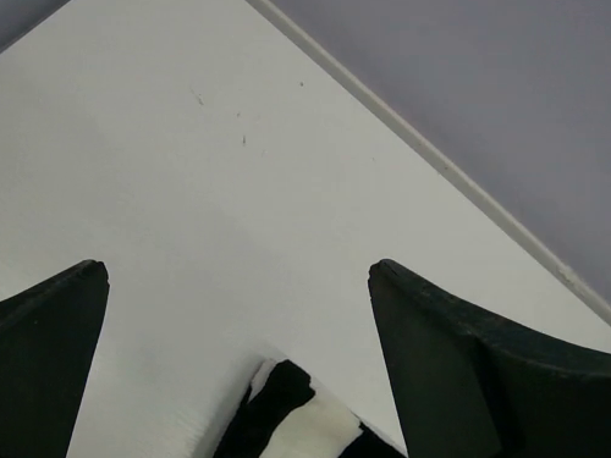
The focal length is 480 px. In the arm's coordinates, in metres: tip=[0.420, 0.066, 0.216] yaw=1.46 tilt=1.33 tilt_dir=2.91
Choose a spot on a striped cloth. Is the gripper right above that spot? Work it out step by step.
Striped cloth: at (295, 448)
Where the gripper would land: (113, 353)
Gap right in the picture ~ 0.134 m
Gap up in the picture ~ -0.061 m
Picture right, in the arm's axes = (cos(yaw), sin(yaw)) = (cos(1.46), sin(1.46)) = (0.111, 0.994)
Picture up, in the arm's axes = (-sin(yaw), cos(yaw)) = (-0.994, 0.111)
Move = gap right * picture right + gap up * picture up = 0.134 * (0.111, 0.994) + (-0.061) * (-0.994, 0.111) = (0.076, 0.126) m
Target = tip + move = (0.420, 0.066) + (0.076, 0.126) = (0.496, 0.192) m
Distance to move = sqrt(0.076**2 + 0.126**2) = 0.147 m
Lined up (within 0.02 m)? 0.147 >= 0.02, so no
